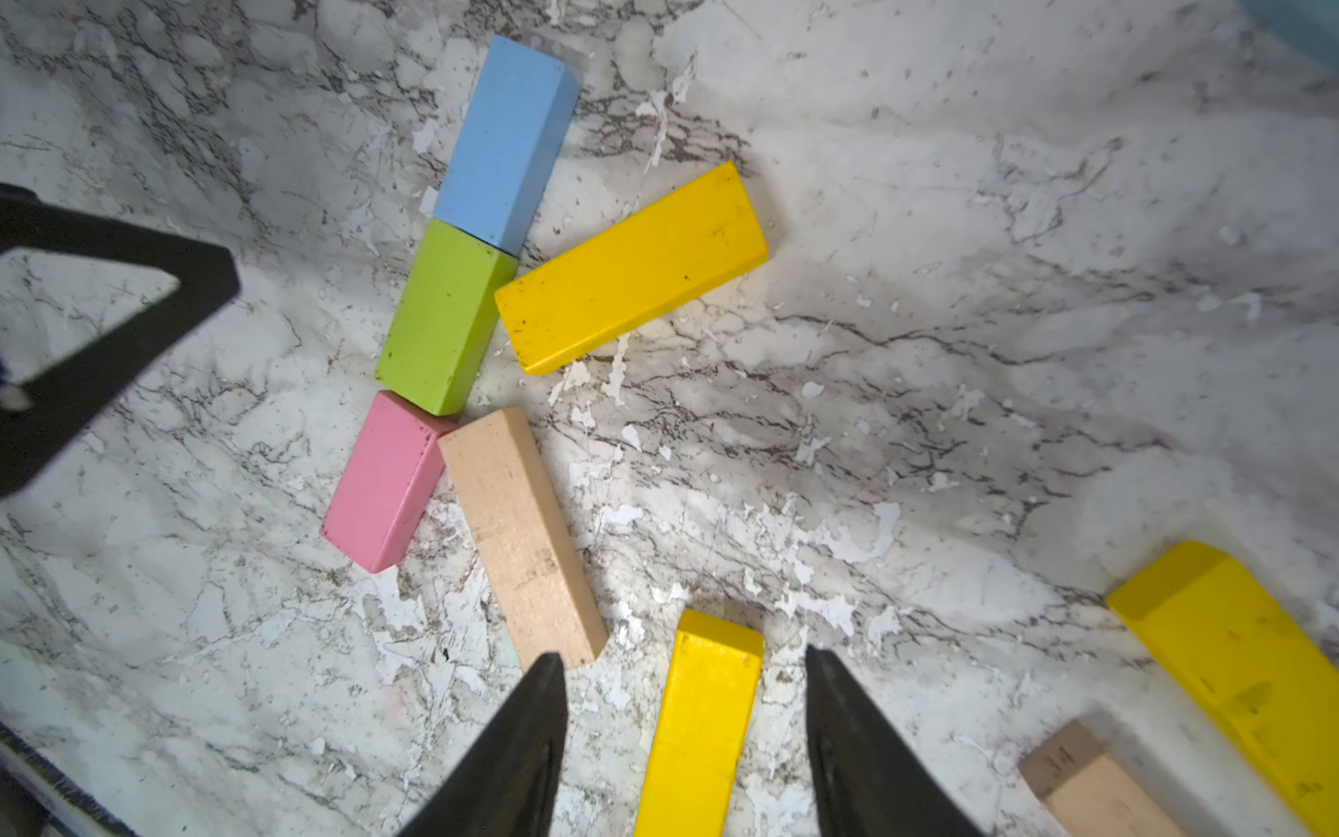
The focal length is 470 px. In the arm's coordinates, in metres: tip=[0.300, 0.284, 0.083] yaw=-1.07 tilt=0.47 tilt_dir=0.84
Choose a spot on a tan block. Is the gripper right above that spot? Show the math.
Tan block: pixel (490, 451)
Spot straight below the gripper: (710, 559)
Offset right in the picture ≈ -0.078 m
Offset up in the picture ≈ 0.036 m
Picture right, in the arm's axes = (cos(yaw), sin(yaw)) = (cos(-1.07), sin(-1.07)) = (0.480, -0.877)
Picture up, in the arm's axes = (-sin(yaw), cos(yaw)) = (0.877, 0.480)
Move = offset right × picture right + offset up × picture up = -0.078 × (0.480, -0.877) + 0.036 × (0.877, 0.480) = (-0.006, 0.086) m
Target = tip + move = (0.300, 0.284) + (-0.006, 0.086) = (0.294, 0.370) m
Length of the move = √((-0.006)² + 0.086²) = 0.086 m
Lined up (within 0.02 m)? 0.086 ≥ 0.02, so no
